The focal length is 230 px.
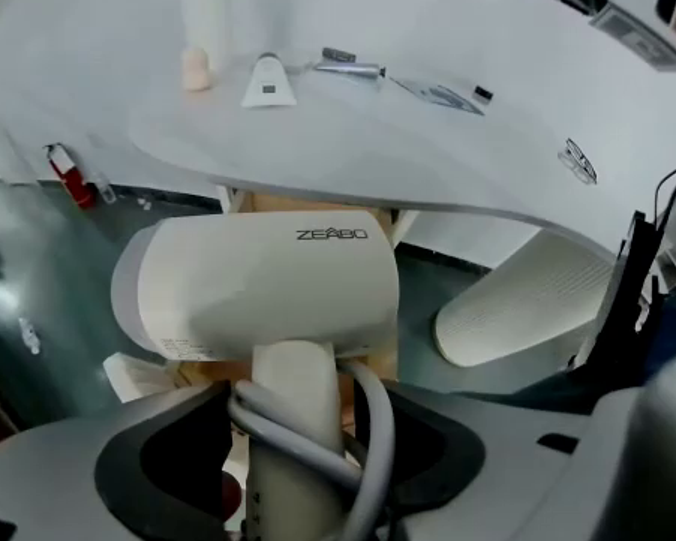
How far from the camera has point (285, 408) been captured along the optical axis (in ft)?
0.275

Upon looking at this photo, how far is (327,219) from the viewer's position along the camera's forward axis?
0.106m

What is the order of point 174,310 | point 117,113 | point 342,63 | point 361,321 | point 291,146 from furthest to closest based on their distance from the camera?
1. point 117,113
2. point 342,63
3. point 291,146
4. point 361,321
5. point 174,310

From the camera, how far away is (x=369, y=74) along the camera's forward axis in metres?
0.289

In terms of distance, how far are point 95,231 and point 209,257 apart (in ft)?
5.311

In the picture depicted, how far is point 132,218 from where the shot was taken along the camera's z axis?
3.187 ft

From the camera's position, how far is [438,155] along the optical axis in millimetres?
204

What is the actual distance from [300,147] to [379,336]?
15.2cm

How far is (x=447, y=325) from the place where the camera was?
854mm

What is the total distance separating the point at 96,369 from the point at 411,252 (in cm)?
159.1

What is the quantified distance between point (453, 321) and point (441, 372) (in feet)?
0.828

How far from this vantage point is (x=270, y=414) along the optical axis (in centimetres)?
8.1

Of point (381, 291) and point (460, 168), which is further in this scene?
point (460, 168)

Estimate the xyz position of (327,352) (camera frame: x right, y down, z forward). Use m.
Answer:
(-0.004, 0.037, 0.100)

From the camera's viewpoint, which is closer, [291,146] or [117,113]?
[291,146]

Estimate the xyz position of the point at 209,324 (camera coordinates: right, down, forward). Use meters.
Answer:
(-0.054, 0.023, 0.084)

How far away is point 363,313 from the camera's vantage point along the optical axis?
3.99 inches

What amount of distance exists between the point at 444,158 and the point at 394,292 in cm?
17.4

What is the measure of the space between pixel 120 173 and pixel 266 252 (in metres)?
1.539

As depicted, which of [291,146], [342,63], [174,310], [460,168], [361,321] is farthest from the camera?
[342,63]

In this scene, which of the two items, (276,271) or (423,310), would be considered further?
(423,310)

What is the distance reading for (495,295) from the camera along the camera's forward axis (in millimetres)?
626

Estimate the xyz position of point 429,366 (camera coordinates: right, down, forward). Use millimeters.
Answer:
(393, 398, 911)
